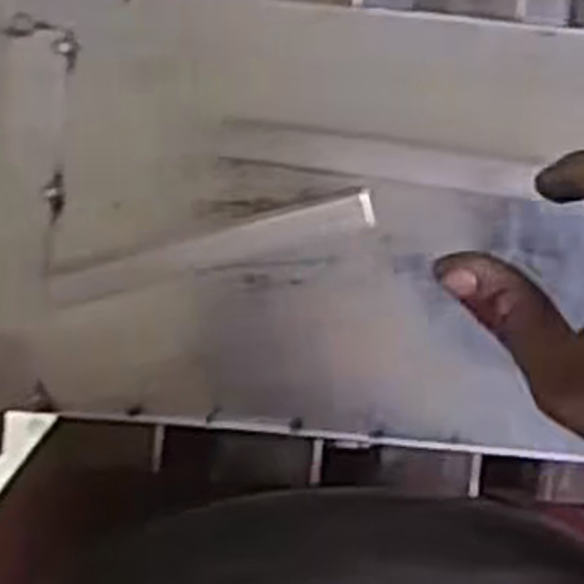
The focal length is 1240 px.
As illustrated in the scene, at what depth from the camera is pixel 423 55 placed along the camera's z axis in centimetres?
56.3

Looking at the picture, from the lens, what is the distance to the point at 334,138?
0.572 m

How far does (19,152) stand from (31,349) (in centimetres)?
9.1

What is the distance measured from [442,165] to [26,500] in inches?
12.81

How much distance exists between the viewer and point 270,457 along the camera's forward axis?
1.933 ft

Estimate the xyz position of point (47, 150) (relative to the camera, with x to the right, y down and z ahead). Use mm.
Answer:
(-112, -65, 567)

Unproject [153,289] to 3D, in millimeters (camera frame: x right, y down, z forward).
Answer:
(-64, -1, 577)

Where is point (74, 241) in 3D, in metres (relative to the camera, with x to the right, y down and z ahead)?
(-0.100, -0.023, 0.572)

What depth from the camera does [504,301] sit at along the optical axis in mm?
442

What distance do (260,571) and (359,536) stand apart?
53 millimetres

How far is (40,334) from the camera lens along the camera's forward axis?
57.3cm

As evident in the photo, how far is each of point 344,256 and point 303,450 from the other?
95 millimetres

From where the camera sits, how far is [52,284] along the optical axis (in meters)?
0.571

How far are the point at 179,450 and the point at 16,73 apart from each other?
7.52 inches

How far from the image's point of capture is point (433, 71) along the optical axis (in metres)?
0.564

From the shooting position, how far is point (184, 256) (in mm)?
576

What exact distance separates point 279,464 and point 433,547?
130 millimetres

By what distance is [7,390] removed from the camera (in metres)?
0.574
